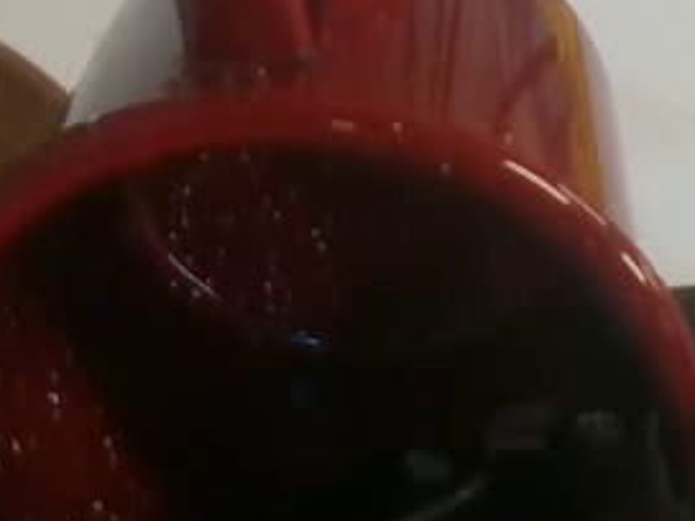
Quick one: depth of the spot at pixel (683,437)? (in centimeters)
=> 15.8cm
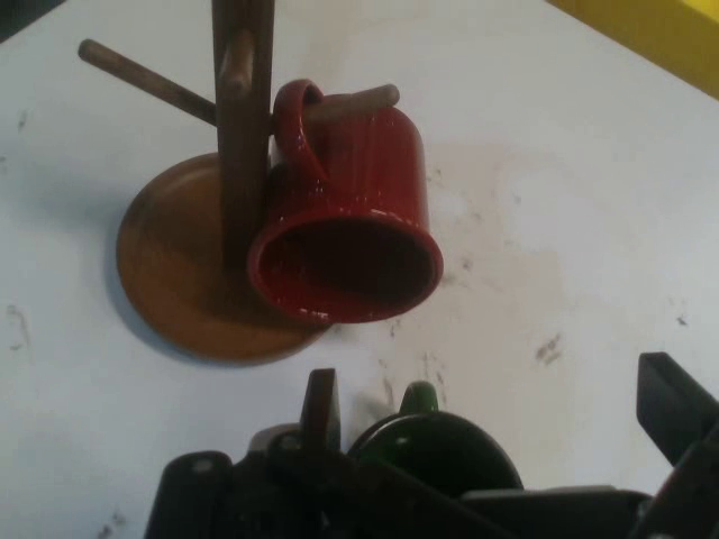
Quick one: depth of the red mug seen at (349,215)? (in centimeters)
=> 30.7cm
